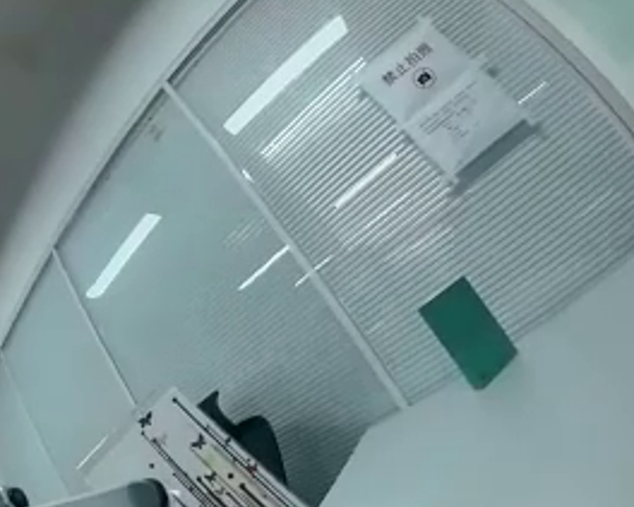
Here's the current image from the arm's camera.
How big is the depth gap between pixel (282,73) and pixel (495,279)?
around 0.28 m
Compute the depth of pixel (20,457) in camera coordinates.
around 1.91 m
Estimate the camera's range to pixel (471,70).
around 1.13 m
